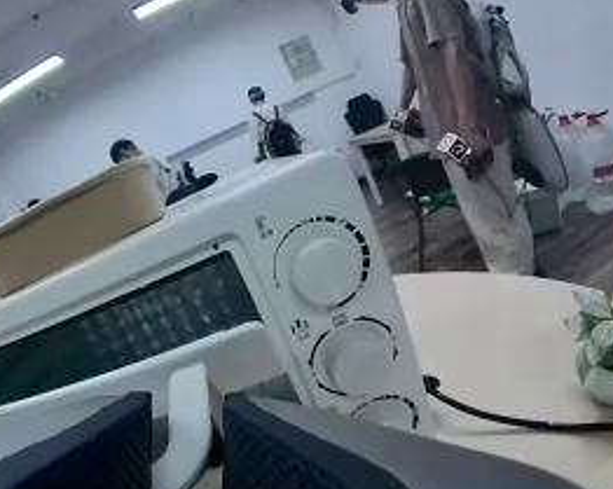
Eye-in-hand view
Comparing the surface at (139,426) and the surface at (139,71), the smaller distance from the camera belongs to the surface at (139,426).
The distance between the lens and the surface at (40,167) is 3.67m.
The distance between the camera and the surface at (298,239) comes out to 0.19m.
